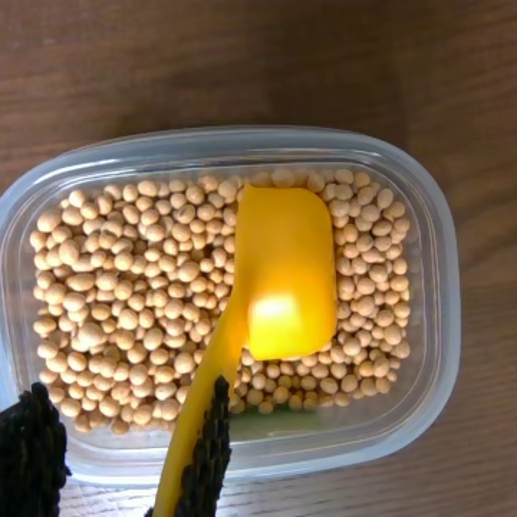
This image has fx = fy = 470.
Operator: Suppose you drive the end effector forward by 8.3 centimeters. Would you still come up short of the yellow scoop at (279, 313)?
Robot: no
